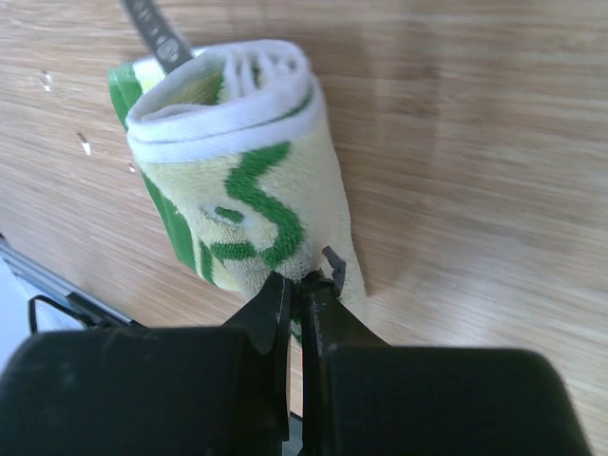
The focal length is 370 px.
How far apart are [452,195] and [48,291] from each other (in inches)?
24.34

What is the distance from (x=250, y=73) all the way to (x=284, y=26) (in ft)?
0.08

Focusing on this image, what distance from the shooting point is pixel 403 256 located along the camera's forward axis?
0.16 metres

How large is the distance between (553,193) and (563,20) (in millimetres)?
49

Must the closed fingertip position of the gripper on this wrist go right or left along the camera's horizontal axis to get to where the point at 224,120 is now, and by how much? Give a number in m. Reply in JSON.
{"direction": "left", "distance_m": 0.020}

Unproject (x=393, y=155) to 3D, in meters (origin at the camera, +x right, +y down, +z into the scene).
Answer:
(0.033, -0.027, 0.137)

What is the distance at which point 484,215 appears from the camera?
13.1 cm

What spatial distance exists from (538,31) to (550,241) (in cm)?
6.6

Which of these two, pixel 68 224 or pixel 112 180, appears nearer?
pixel 112 180

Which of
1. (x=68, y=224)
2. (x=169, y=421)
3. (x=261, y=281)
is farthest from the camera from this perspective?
(x=68, y=224)

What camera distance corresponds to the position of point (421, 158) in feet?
0.43

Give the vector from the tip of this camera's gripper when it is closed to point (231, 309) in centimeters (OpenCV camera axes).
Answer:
(-5.2, 4.2, 12.5)

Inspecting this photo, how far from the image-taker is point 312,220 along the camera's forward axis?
121 millimetres

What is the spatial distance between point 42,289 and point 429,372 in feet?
2.25

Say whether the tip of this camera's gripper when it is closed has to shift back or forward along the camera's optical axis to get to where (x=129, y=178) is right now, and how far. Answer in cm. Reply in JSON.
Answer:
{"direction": "forward", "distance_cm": 9.9}

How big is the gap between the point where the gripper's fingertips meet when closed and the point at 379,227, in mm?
40

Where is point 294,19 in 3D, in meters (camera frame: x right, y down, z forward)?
(-0.004, -0.073, 0.129)

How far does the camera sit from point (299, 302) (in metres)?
0.12

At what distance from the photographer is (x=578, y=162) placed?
10.7 cm

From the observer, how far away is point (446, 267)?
0.15 metres

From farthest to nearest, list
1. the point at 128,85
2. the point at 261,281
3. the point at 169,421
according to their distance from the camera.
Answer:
1. the point at 128,85
2. the point at 261,281
3. the point at 169,421

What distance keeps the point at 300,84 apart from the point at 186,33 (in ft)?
0.26

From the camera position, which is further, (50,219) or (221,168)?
(50,219)

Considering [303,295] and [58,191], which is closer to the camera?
[303,295]

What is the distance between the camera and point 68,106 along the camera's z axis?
241 mm

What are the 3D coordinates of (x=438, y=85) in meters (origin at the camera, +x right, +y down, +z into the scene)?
(0.042, -0.044, 0.116)

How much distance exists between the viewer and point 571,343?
0.459 ft
